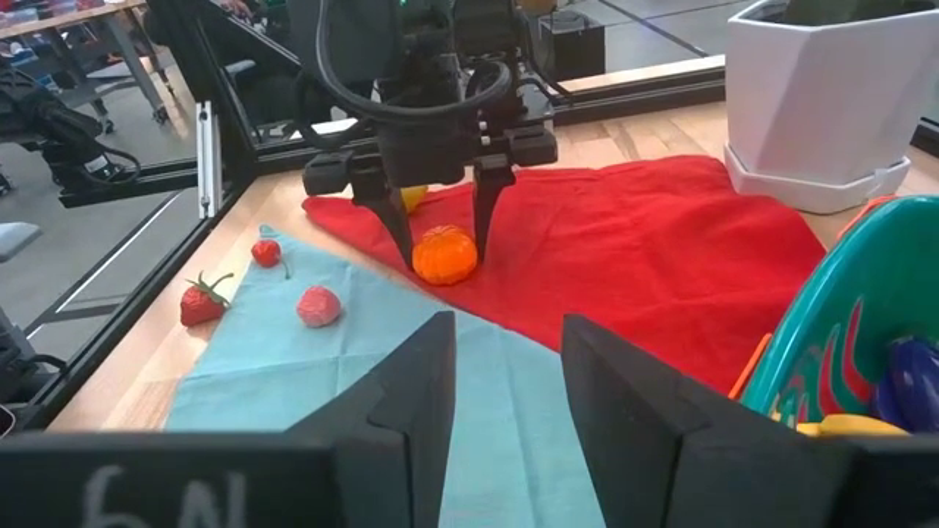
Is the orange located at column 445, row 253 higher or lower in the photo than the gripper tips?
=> Higher.
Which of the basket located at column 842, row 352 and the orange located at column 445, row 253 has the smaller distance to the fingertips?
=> The basket.
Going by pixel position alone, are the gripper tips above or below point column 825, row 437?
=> Above.
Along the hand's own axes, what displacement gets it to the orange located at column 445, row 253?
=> 2.8 cm left, 6.9 cm down, 25.3 cm forward.
